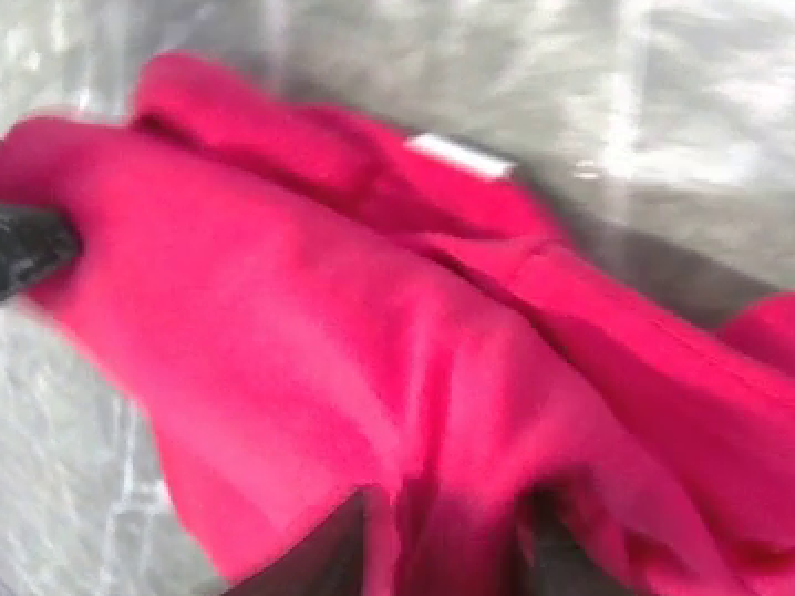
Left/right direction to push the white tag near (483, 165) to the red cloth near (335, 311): left.
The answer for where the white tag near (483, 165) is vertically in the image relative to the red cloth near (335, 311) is up.
